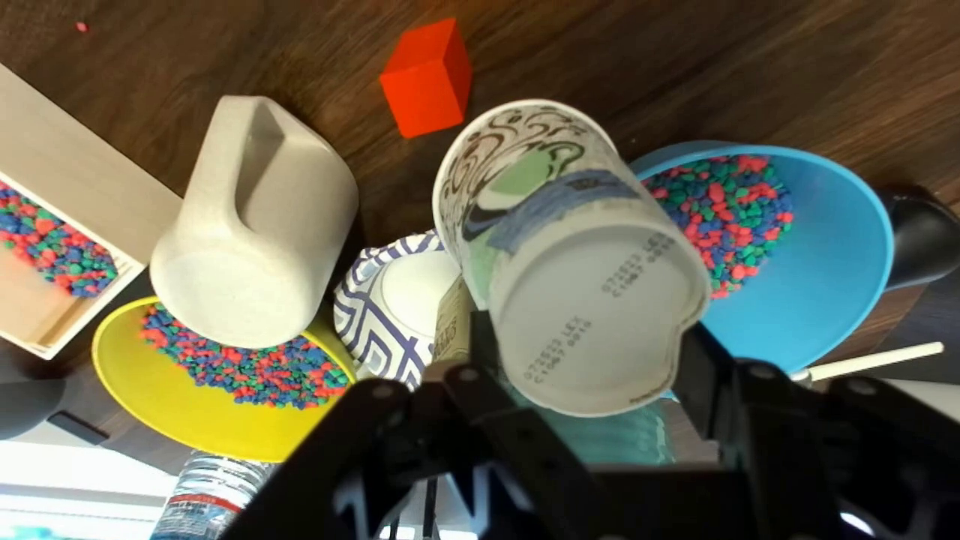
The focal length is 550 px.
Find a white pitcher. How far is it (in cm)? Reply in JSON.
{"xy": [251, 244], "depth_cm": 25.0}
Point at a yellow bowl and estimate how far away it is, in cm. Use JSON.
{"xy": [238, 430], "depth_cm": 44.1}
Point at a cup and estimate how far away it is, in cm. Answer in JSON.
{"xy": [585, 272], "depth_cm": 14.8}
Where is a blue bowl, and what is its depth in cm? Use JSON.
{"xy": [798, 308], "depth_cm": 32.8}
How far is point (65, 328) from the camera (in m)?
0.366
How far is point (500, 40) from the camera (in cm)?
27.8
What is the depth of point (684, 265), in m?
0.149
